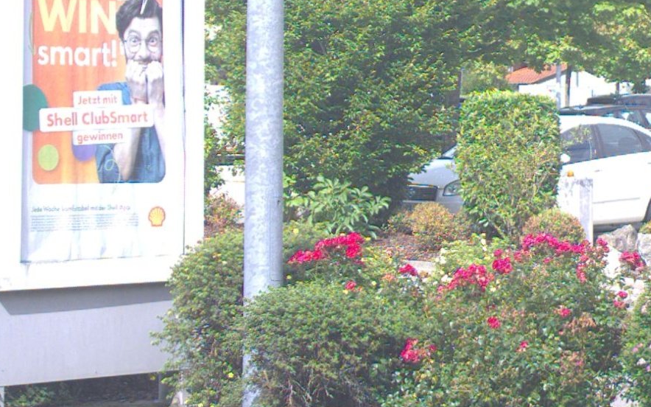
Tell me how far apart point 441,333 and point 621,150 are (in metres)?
18.0

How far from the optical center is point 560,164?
25.2m

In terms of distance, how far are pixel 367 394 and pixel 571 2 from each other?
18269mm

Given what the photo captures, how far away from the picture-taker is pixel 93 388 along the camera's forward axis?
14629 millimetres

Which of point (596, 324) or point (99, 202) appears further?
point (99, 202)

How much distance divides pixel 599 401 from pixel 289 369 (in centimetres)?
179

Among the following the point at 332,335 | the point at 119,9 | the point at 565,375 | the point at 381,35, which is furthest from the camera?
the point at 381,35

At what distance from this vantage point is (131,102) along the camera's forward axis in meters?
13.6

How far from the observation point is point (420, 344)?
38.4 ft

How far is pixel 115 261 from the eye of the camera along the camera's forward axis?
1356 cm

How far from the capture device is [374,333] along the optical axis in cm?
1158

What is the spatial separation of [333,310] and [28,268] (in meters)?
2.22

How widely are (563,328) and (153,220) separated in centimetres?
348

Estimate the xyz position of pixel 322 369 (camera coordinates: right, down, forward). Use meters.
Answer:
(-0.01, 0.76, 11.71)

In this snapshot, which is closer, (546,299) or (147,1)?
(546,299)

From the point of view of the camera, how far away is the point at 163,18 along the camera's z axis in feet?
45.1

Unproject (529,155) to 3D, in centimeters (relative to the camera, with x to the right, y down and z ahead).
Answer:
(201, -46, 2487)

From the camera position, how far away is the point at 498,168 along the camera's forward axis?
25.3 m

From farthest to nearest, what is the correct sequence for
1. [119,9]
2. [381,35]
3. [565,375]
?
[381,35] > [119,9] > [565,375]

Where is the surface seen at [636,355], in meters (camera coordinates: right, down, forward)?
(1.36, 0.66, 10.96)

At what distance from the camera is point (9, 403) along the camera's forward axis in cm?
1317

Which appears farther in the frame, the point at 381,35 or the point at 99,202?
the point at 381,35

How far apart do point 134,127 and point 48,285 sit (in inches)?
40.0
